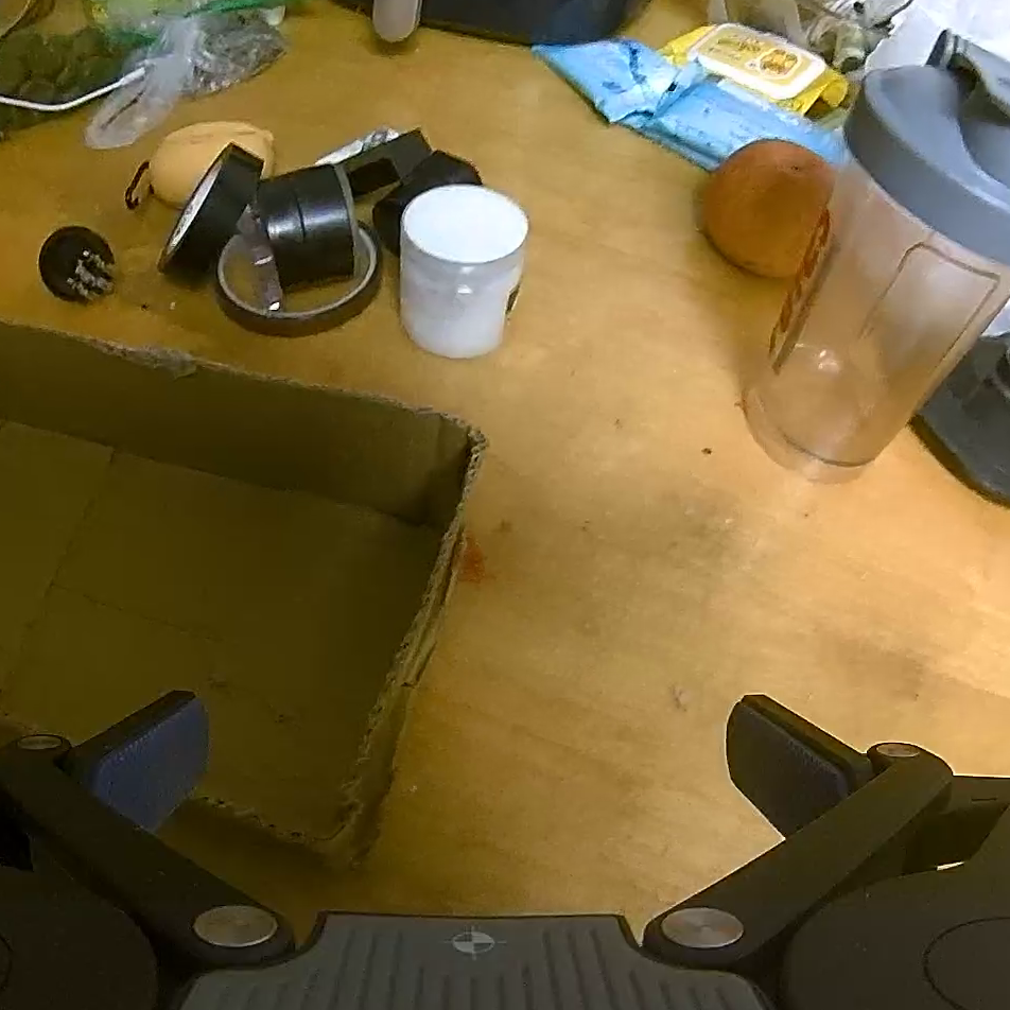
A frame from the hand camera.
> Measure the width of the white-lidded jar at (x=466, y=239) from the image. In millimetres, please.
Maybe 51 millimetres.
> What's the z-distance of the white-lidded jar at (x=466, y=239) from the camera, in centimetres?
Roughly 31.6 centimetres.
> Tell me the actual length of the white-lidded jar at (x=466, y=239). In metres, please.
Approximately 0.078 metres.
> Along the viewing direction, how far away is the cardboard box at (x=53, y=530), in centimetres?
I'd estimate 29.6 centimetres.
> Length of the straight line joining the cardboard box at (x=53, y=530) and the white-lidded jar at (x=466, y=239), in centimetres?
Around 20.9 centimetres, point to point.
